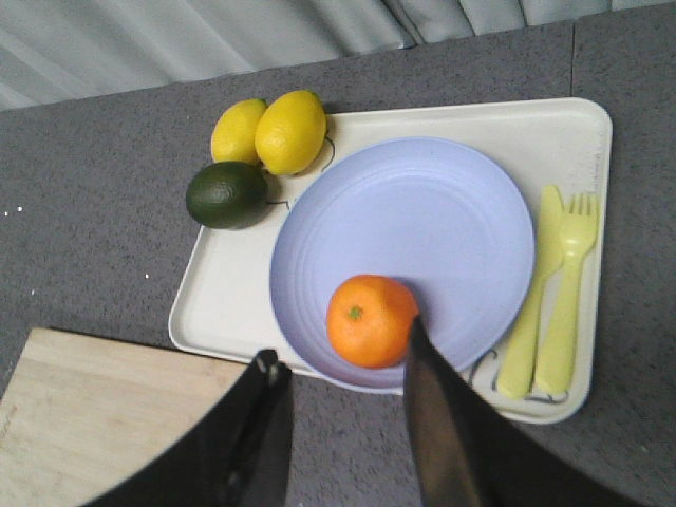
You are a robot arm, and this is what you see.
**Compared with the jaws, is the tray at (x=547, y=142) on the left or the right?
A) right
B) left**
A

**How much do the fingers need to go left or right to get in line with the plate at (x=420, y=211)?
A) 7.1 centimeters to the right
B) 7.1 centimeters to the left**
A

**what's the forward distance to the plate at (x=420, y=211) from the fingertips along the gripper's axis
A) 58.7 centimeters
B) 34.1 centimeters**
B

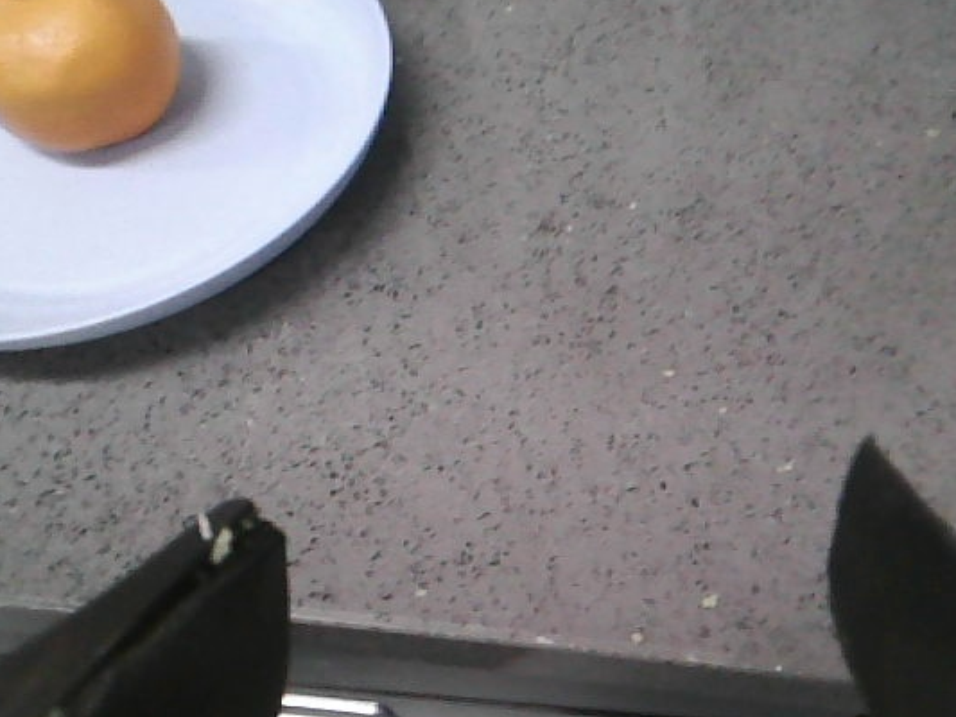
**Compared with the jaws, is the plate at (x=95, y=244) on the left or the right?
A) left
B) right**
A

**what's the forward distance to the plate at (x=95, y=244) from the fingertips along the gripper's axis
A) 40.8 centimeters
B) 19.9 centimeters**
B

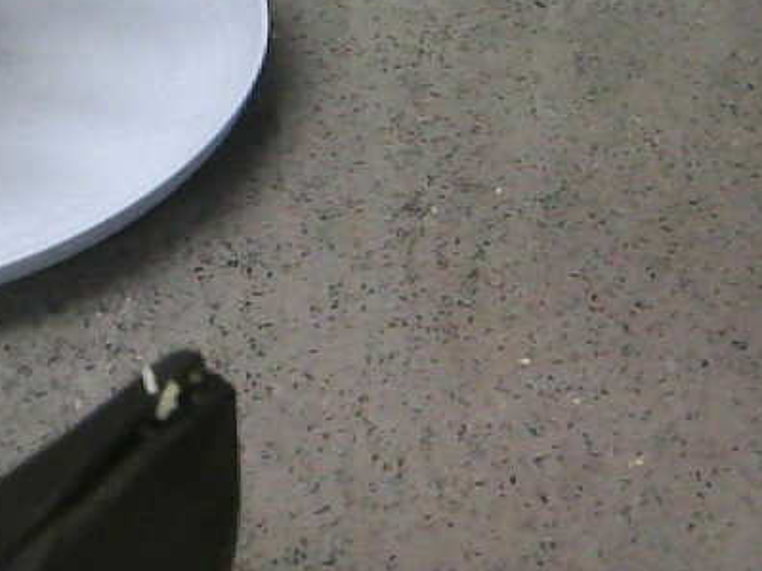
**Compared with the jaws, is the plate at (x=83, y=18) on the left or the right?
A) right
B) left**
B

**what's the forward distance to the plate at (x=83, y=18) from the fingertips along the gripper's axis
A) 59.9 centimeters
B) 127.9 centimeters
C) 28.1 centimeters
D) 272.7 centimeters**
C

